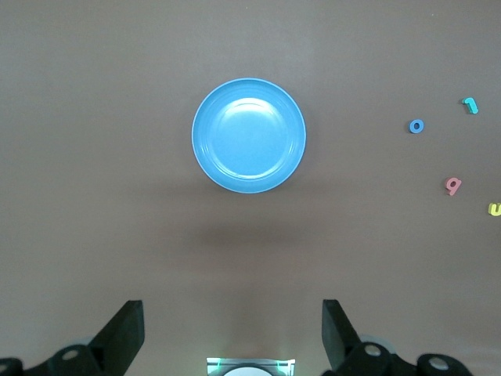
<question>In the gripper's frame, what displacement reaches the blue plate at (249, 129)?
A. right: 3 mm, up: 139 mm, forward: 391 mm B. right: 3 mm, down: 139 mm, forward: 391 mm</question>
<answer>A</answer>
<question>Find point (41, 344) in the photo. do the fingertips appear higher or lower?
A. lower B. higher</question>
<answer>B</answer>
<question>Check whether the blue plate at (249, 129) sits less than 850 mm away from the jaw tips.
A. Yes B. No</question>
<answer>A</answer>
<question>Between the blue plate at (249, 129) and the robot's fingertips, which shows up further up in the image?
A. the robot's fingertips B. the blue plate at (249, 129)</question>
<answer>B</answer>
